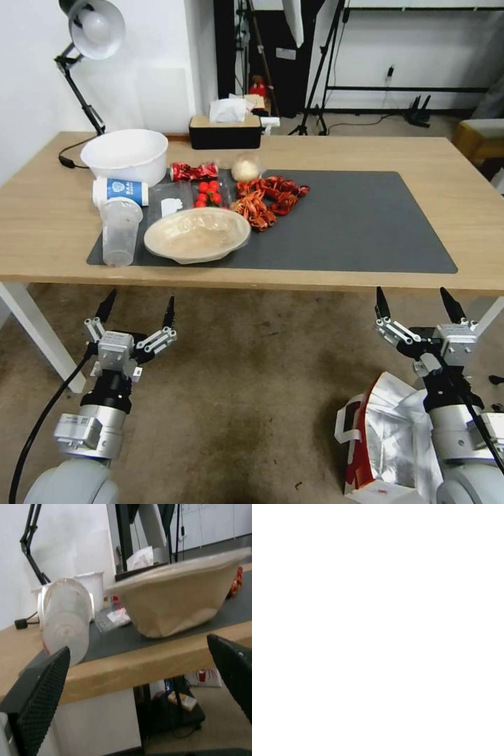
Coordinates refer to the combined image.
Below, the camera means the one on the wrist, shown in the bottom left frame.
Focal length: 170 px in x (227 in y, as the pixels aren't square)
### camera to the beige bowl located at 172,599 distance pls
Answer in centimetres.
20.1 cm

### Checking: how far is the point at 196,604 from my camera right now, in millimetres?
217 mm

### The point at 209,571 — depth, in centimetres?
19.2 cm

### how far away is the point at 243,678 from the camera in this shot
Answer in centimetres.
8.5 cm

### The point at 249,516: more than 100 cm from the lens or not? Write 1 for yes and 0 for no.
1

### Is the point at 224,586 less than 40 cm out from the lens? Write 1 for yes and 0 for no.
1

